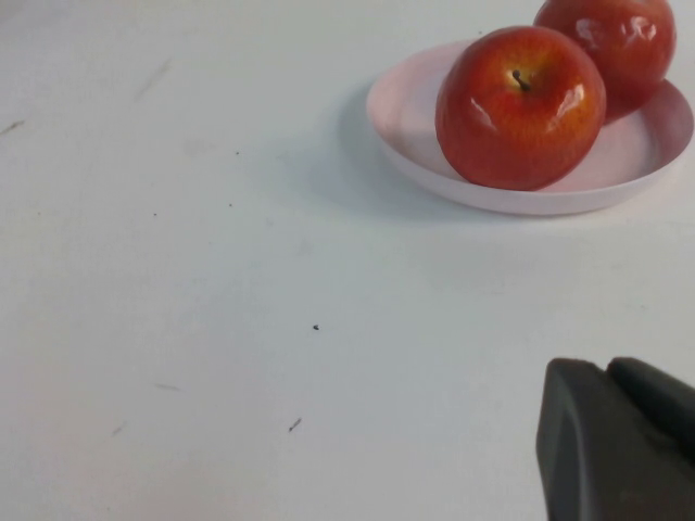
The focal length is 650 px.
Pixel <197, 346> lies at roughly 0.293m from the camera.
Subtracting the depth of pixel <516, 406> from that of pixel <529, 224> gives 0.081m.
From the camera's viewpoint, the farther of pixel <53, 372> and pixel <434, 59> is pixel <434, 59>.
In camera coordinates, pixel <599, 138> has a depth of 0.382m.
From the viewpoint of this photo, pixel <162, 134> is 0.434m away.
